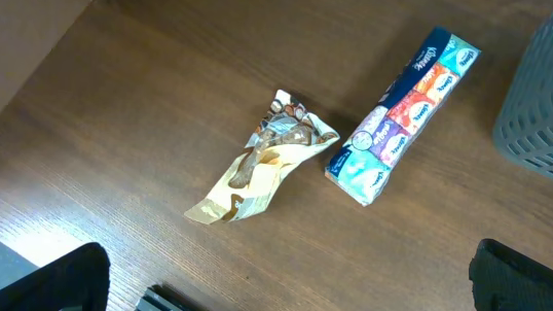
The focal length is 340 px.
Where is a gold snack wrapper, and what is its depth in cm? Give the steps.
Location: (291, 136)
Edges: (228, 220), (309, 112)
Apparent span = √((309 - 228)² + (220 - 112)²) = 135 px
True span ≈ 17.4 cm
Depth = focal length · true span / apparent span = 340 · 17.4 / 135 = 43.8 cm
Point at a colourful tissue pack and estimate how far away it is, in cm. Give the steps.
Location: (362, 164)
Edges: (381, 96), (423, 129)
Apparent span = √((423 - 381)² + (129 - 96)²) = 53 px
True span ≈ 6.9 cm
Depth = focal length · true span / apparent span = 340 · 6.9 / 53 = 44.3 cm
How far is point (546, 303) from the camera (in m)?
0.071
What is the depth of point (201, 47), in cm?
53.4
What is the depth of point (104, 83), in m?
0.521
